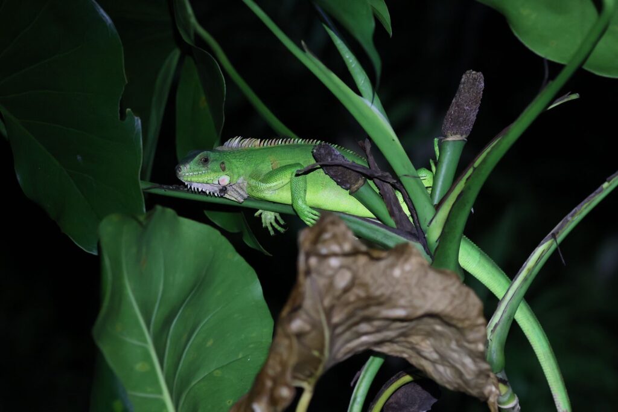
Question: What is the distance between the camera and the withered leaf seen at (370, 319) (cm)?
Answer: 91.6cm

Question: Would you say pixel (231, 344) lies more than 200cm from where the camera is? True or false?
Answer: false

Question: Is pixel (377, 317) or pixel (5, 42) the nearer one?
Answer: pixel (377, 317)

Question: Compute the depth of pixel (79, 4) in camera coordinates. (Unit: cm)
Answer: 118.4cm

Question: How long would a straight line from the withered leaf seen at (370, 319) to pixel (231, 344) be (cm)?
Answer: 23.3cm

